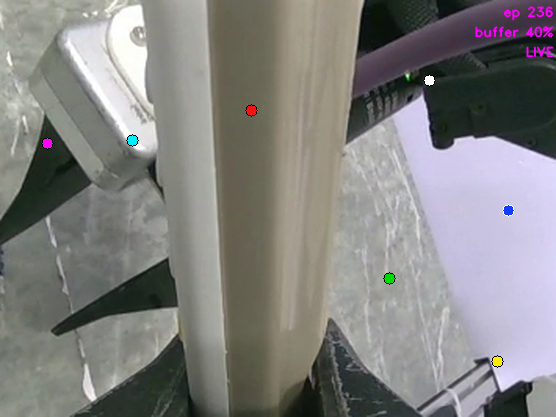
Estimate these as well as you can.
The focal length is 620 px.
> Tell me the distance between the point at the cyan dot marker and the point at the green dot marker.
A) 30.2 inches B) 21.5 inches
B
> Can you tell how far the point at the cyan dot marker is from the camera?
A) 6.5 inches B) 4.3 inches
A
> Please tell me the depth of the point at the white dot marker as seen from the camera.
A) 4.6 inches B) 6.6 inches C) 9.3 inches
C
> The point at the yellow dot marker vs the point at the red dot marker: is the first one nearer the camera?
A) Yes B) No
B
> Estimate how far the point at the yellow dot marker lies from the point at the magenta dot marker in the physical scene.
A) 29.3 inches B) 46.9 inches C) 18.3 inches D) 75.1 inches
A
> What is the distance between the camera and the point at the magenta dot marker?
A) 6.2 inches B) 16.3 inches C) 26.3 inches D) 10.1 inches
D
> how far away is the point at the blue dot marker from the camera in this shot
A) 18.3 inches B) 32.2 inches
B
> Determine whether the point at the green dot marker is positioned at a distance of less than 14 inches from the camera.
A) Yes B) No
B
